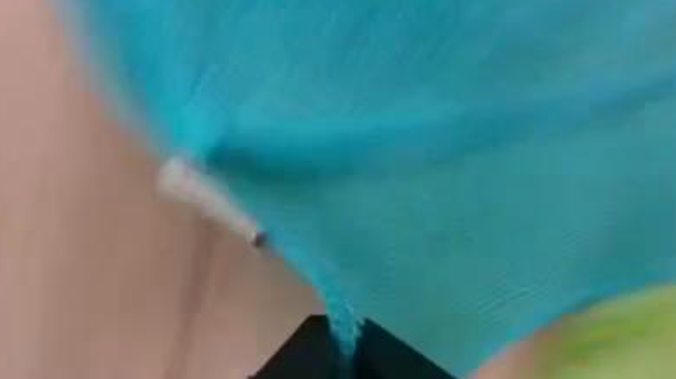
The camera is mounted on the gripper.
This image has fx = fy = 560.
**How far is the surface at (595, 96) from me, looking through this camera?
[A] 16.1 cm
[B] 10.3 cm**
A

**i need the depth for the surface at (30, 362)
[A] 21.2 cm
[B] 38.3 cm
[C] 11.7 cm
[D] 69.5 cm**
C

**The surface at (520, 340) and the surface at (149, 147): which is further from the camera?
[A] the surface at (149, 147)
[B] the surface at (520, 340)**
B

**Can you tell how far the surface at (257, 246) is from the camera?
[A] 13.4 cm
[B] 9.3 cm**
A

**How far is it from the surface at (520, 340) over to the surface at (44, 296)?
[A] 6.5 cm
[B] 12.9 cm**
B

